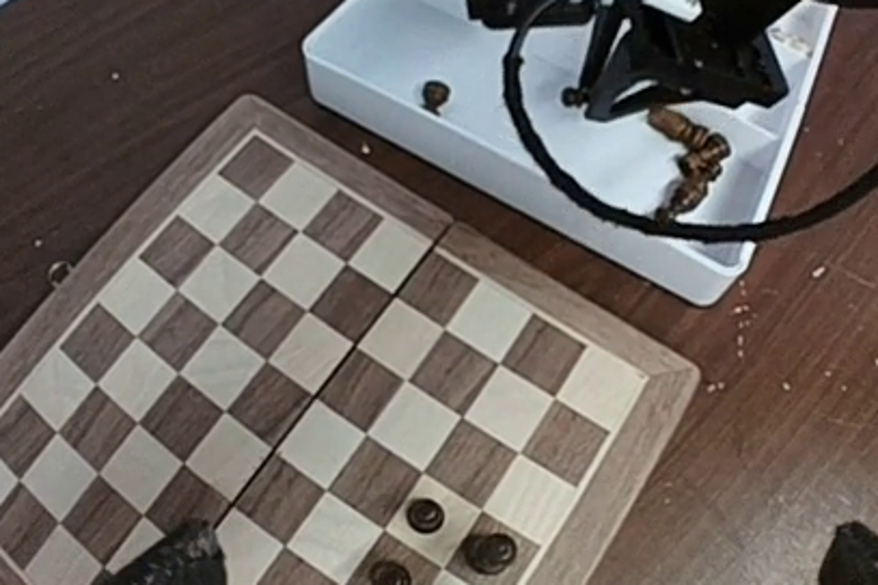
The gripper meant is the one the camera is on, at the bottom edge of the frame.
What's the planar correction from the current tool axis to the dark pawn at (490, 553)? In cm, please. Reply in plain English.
The sideways and vertical offset from the gripper's axis to the dark pawn at (490, 553) is 1.3 cm left and 15.9 cm down.
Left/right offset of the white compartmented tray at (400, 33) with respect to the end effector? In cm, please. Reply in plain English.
Measured left/right from the fingertips, the white compartmented tray at (400, 33) sits 8.0 cm left.
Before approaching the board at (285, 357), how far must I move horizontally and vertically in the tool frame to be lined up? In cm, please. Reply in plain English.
The alignment correction needed for the board at (285, 357) in the gripper's frame is 10.9 cm left and 11.0 cm down.
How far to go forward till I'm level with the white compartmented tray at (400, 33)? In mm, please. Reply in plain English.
The forward distance from the fingertips along the gripper's axis to the white compartmented tray at (400, 33) is 392 mm.
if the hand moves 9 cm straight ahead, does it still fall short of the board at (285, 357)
Yes
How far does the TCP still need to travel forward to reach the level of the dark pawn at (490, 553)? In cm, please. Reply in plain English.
Only counting the approach direction, the dark pawn at (490, 553) is forward of the fingertip plane by 12.6 cm.
